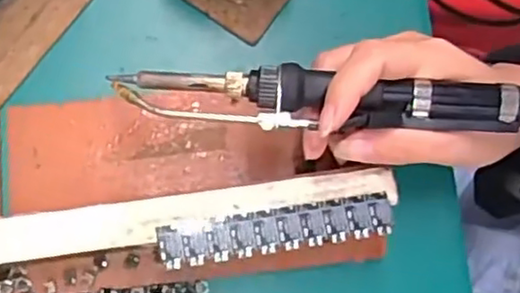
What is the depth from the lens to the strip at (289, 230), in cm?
30.9
